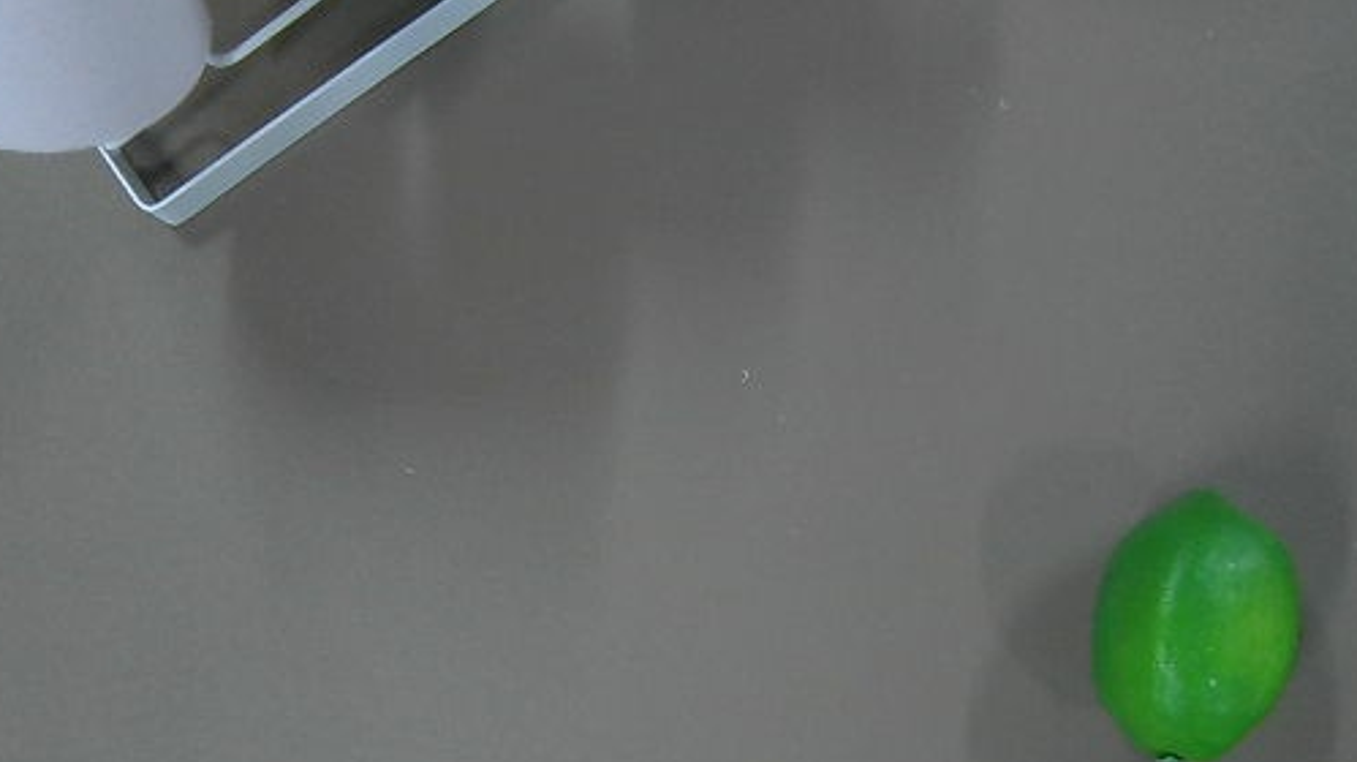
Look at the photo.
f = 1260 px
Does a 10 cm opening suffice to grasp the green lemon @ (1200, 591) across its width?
Yes
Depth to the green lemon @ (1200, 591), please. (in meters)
0.326
